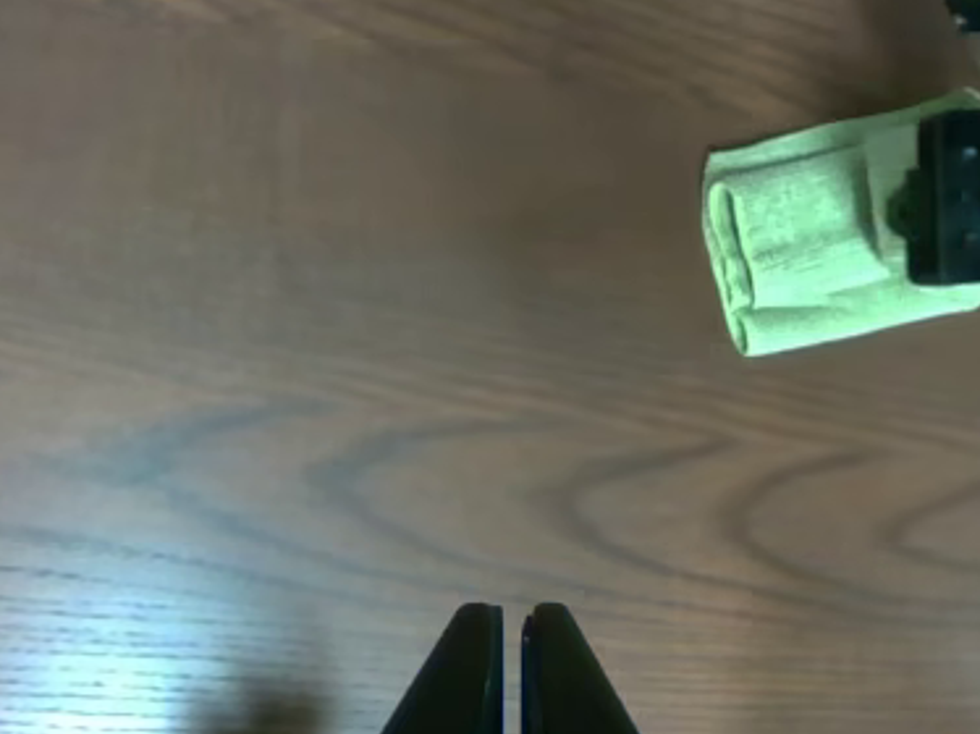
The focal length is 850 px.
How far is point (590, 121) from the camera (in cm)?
45.3
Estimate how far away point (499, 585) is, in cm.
42.1
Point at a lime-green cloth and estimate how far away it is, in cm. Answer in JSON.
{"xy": [805, 247], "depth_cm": 44.5}
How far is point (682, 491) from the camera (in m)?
0.445
